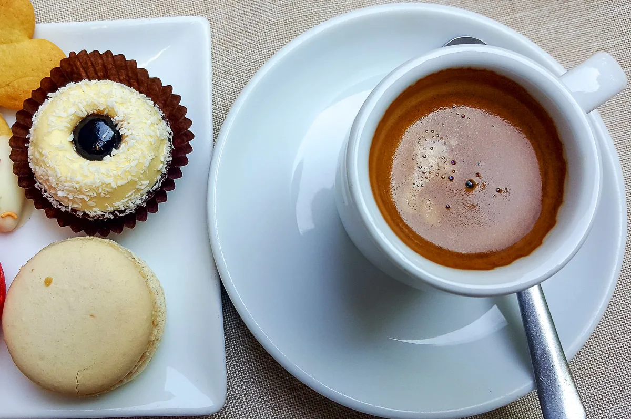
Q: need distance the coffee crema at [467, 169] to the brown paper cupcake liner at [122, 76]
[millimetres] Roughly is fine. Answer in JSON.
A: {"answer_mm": 105}
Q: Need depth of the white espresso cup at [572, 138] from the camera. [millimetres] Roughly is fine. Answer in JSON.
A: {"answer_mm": 153}
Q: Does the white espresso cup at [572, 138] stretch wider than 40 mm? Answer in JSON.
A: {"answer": true}
